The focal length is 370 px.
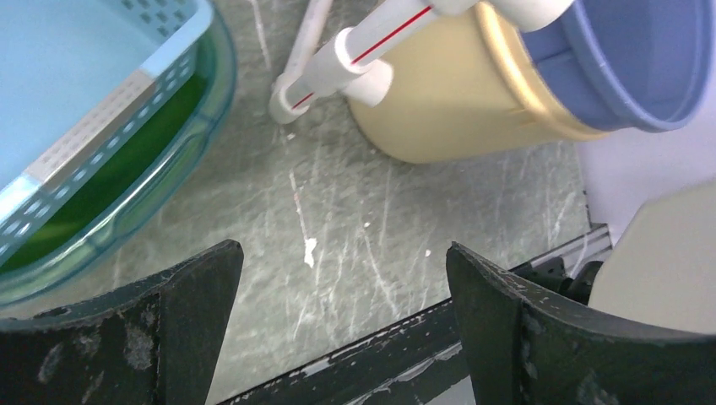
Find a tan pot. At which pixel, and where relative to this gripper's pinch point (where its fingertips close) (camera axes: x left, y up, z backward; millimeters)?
(439, 110), offset (-83, 106, -190)

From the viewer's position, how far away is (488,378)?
0.330 ft

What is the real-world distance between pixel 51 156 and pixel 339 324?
1.085ft

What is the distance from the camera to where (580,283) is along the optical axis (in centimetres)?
50.9

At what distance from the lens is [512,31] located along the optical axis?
24.0cm

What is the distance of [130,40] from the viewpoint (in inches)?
11.14

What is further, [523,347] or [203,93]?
[203,93]

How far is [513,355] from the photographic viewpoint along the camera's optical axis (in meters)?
0.085

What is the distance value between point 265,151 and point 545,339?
0.368 metres

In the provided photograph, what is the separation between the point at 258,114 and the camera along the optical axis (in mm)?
401

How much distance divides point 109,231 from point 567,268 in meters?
0.724

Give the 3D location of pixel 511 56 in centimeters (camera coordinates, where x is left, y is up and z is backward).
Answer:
(-10.7, 10.3, -25.1)

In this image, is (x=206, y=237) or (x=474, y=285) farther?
(x=206, y=237)

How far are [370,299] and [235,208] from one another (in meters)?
0.199

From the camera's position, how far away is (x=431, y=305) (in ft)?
1.660

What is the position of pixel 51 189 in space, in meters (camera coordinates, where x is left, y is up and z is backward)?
(0.157, 0.008, -0.186)

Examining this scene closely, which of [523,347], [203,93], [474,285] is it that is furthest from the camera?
[203,93]

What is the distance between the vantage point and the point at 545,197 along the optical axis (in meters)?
0.657
